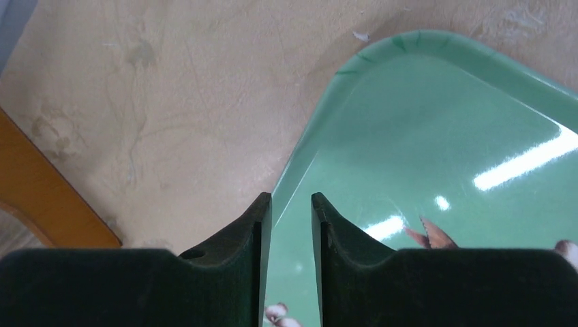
Estimate depth: the spot at (405, 167).
16.0 cm
Of the spot at (529, 152) and the spot at (415, 227), which sits deeper in the scene?
the spot at (415, 227)
What's the range from the camera to the spot at (379, 158)?
16.3 cm
Which sits closer to the camera, the spot at (540, 83) or the spot at (142, 238), in this frame?
the spot at (540, 83)
does the camera sit more than 30 cm from the spot at (495, 189)
Write 1 for yes and 0 for no.
0
What is the Euclidean distance between the spot at (529, 152) and the spot at (540, 83)?
3.3 cm
